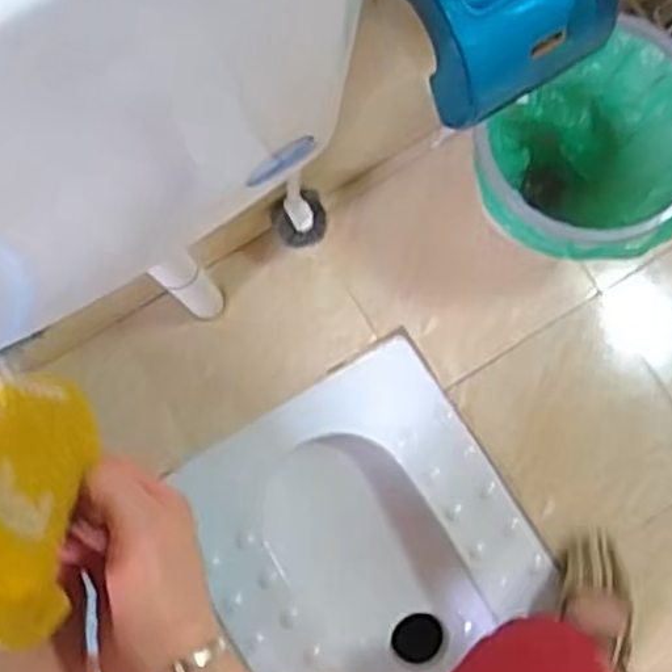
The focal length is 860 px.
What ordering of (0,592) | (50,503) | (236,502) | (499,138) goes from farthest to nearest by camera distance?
(236,502) > (499,138) > (50,503) > (0,592)

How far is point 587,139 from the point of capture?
1.132 m

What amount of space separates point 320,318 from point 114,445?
1.090ft

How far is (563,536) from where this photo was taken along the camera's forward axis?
1.170 m

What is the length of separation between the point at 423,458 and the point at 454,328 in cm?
18.6

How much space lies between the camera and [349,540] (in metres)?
1.226

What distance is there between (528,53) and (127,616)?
1.596ft

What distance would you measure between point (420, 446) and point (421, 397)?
0.225 ft

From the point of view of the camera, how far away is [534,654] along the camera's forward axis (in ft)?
2.907

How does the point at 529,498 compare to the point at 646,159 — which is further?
the point at 529,498

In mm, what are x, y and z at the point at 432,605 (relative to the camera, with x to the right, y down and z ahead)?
(142, 399, 1283)

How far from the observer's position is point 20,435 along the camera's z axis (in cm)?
36.7

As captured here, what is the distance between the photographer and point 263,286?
1197mm

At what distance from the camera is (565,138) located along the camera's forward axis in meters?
1.123

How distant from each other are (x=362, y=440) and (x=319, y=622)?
0.917 ft

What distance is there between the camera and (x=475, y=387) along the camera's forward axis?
1.211 m

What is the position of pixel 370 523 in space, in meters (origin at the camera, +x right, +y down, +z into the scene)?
(0.049, 0.266, 1.227)

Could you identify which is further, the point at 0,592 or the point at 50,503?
the point at 50,503

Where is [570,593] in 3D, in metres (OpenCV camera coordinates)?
(0.305, 0.336, 1.132)

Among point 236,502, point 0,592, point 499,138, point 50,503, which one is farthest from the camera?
point 236,502

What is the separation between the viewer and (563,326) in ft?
3.987

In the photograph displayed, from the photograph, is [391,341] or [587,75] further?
[391,341]

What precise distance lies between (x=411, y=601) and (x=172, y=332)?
53.1 centimetres
